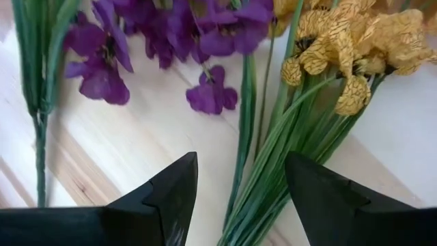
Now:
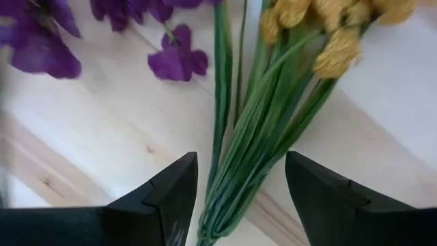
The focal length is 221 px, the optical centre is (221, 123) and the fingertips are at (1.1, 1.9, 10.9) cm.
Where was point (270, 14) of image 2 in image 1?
[293, 63]
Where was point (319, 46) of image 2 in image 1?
[338, 92]
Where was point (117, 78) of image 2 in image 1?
[158, 107]
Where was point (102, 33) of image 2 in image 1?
[151, 68]
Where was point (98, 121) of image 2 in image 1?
[135, 142]
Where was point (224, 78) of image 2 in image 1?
[249, 112]
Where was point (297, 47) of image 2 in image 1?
[315, 89]
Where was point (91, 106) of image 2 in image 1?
[132, 129]
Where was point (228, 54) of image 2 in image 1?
[253, 92]
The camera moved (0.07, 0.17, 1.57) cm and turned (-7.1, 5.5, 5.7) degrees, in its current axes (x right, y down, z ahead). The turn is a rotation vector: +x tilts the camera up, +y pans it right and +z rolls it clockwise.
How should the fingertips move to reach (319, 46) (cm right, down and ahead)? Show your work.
Match in image 1: (338, 92)
Lens distortion: small
Corrected for the turn = (338, 92) rotated by (7.1, -5.5, -5.7) degrees = (310, 55)
Disparity in x = 310 - 319 = -9 px, too small to triangulate
Depth by eye ~ 9.6 cm
Right of the camera = (x - centre x) * depth / focal length = (319 - 221) * 9.6 / 221 = 4.3 cm
Down from the camera = (y - centre y) * depth / focal length = (46 - 123) * 9.6 / 221 = -3.3 cm
From the fingertips = (right, down, depth) - fingertips = (4.3, -3.3, 9.6) - (1.1, 1.9, 10.9) = (3.2, -5.2, -1.3) cm
Between the fingers? no
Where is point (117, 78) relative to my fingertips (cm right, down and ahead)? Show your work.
Match in image 1: (158, 107)
Lens distortion: small
Corrected for the turn = (158, 107) rotated by (7.1, -5.5, -5.7) degrees = (130, 86)
Disparity in x = 130 - 117 = 13 px
Pixels from centre = 130 - 221 = -91 px
Depth = (focal length * move right - pixels from centre * move ahead) / disparity = (221 * 0.07 - (-91) * 1.57) / 13 = (15.47 - (-142.87)) / 13 = 158.34 / 13 = 12.2 cm
Right of the camera = (x - centre x) * depth / focal length = (117 - 221) * 12.2 / 221 = -5.7 cm
Down from the camera = (y - centre y) * depth / focal length = (78 - 123) * 12.2 / 221 = -2.5 cm
From the fingertips = (right, down, depth) - fingertips = (-5.7, -2.5, 12.2) - (1.1, 1.9, 10.9) = (-6.8, -4.4, 1.3) cm
Between the fingers? no
